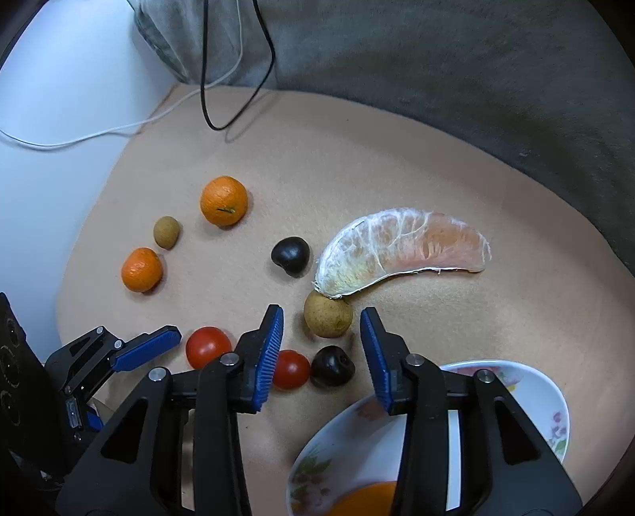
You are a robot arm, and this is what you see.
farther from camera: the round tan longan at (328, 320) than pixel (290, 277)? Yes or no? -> No.
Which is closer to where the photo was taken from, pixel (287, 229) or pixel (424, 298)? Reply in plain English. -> The nearer to the camera, of pixel (287, 229) and pixel (424, 298), is pixel (424, 298).
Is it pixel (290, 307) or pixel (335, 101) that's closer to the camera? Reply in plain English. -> The nearer to the camera, of pixel (290, 307) and pixel (335, 101), is pixel (290, 307).
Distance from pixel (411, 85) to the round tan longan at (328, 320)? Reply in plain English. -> The distance of the round tan longan at (328, 320) from pixel (411, 85) is about 7.0 inches.
